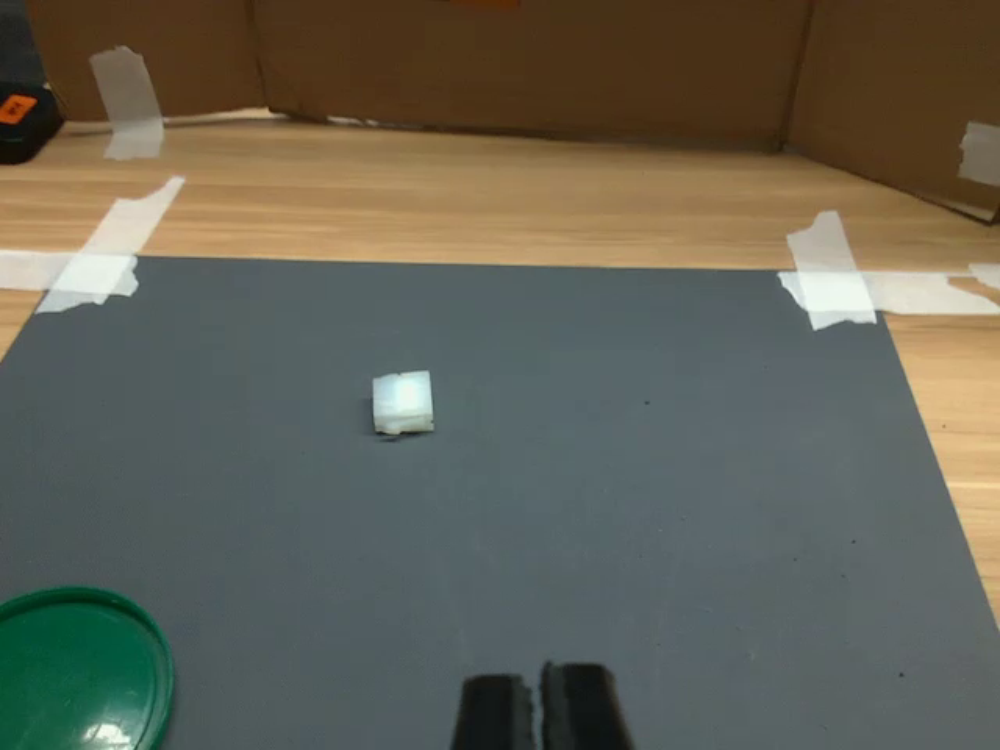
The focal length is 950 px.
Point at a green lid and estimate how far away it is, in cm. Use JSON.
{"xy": [71, 672], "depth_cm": 31.2}
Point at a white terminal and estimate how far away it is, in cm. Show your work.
Position in the image: (403, 403)
Edges: (373, 406), (432, 400)
Size in the image = sqrt((432 - 373)^2 + (406 - 400)^2) = 59 px
Physical size ≈ 2.4 cm
Depth = focal length * physical size / size in the image = 950 * 2.4 / 59 = 38.6 cm
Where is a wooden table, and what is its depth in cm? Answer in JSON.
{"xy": [517, 194], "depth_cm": 53.1}
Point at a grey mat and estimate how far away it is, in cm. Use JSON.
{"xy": [657, 517], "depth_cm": 36.1}
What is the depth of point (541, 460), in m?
0.382
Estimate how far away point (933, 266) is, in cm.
47.7
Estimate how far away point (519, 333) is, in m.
0.441
